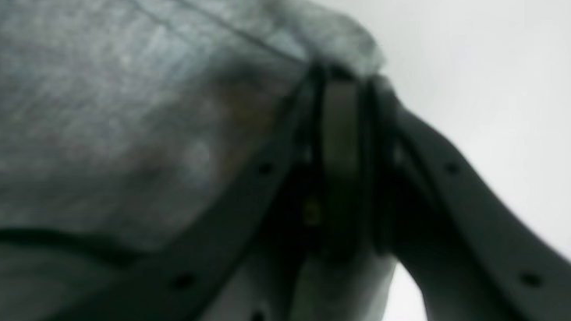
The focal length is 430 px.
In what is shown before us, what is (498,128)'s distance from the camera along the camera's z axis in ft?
0.920

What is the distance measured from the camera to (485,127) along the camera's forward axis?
0.914 feet

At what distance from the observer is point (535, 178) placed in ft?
0.931

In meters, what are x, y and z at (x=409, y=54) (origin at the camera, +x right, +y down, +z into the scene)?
(0.083, -0.070, 0.271)

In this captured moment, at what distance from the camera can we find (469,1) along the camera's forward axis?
0.282 meters

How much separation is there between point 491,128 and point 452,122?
0.104ft

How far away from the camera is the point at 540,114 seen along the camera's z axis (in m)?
0.287

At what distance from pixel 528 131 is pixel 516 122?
1.2 centimetres

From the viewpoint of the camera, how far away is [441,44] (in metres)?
0.276

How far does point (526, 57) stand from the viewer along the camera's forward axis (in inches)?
11.31

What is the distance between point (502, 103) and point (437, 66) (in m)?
0.057

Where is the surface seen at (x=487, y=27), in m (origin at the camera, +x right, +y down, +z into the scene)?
(0.145, -0.096, 0.283)

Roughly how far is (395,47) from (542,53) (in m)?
0.123

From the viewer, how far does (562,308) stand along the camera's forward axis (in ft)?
0.161

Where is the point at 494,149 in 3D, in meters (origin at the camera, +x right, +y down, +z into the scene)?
(0.146, -0.007, 0.279)

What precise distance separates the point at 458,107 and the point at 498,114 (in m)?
0.033

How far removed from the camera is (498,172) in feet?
0.912
